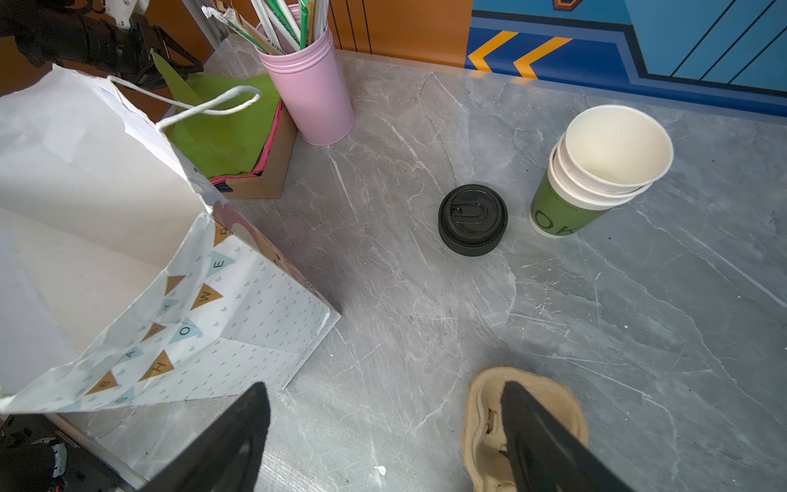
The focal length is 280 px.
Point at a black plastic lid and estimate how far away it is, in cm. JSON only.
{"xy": [474, 214], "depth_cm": 35.8}
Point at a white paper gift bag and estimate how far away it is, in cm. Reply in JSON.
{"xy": [170, 308], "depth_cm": 14.5}
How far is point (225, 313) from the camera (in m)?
0.18
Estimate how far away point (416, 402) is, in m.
0.33
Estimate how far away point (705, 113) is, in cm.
41.8
